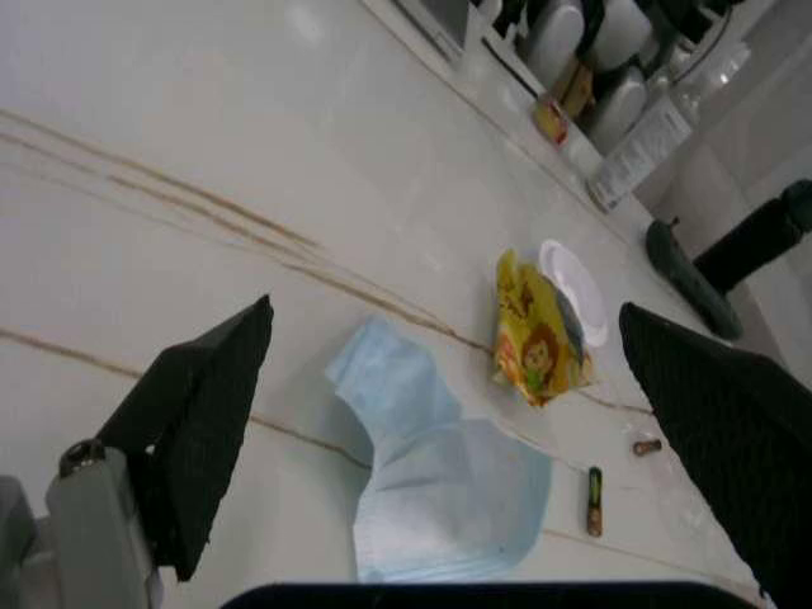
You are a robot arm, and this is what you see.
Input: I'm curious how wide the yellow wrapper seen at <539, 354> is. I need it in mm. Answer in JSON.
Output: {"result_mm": 58}
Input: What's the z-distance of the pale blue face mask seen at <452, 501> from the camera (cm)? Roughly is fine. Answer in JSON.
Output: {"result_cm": 23}
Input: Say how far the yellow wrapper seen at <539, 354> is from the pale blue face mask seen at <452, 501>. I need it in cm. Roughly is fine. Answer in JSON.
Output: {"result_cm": 11}
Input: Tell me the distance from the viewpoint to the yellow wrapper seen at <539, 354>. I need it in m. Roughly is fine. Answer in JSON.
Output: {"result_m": 0.30}
